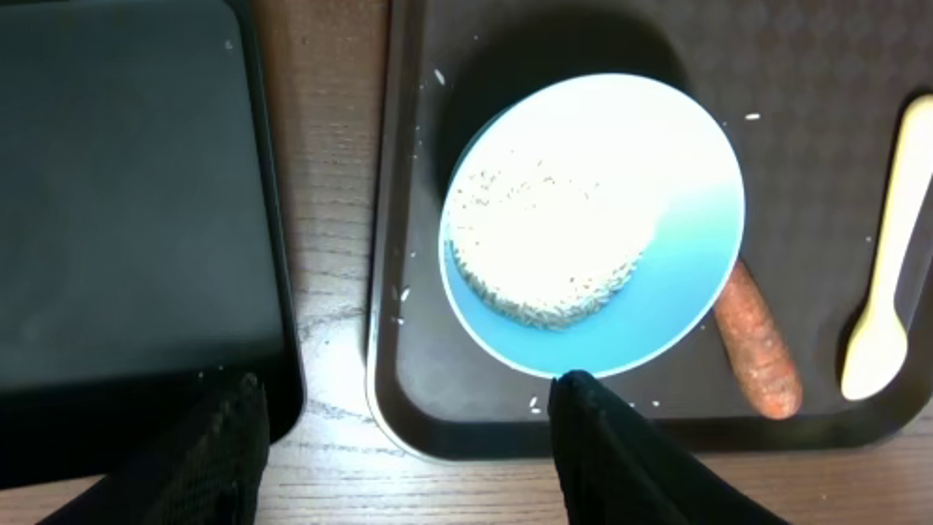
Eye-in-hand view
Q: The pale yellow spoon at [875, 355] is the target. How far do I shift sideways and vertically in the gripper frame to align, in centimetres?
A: right: 24.2 centimeters and down: 14.0 centimeters
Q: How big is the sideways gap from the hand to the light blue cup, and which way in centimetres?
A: right: 7.9 centimeters
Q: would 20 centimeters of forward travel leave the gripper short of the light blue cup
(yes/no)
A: no
